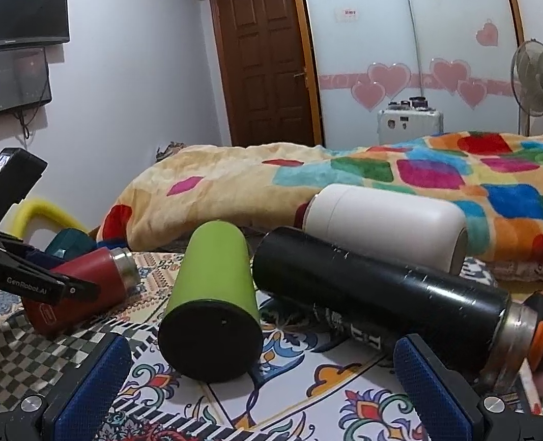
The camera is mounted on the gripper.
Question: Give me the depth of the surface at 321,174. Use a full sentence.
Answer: From the viewpoint of this photo, the surface at 321,174 is 24.7 inches away.

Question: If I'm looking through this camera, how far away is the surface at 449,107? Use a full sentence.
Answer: The z-distance from the camera to the surface at 449,107 is 68.6 inches.

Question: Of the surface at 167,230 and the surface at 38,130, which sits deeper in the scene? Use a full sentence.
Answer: Between the surface at 38,130 and the surface at 167,230, the one that lies farther from the camera is the surface at 38,130.

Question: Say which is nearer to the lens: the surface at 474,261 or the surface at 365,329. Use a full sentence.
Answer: Weighing the surface at 474,261 against the surface at 365,329 for camera distance, the nearer is the surface at 365,329.

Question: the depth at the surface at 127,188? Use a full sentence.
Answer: The surface at 127,188 sits 32.1 inches from the camera.

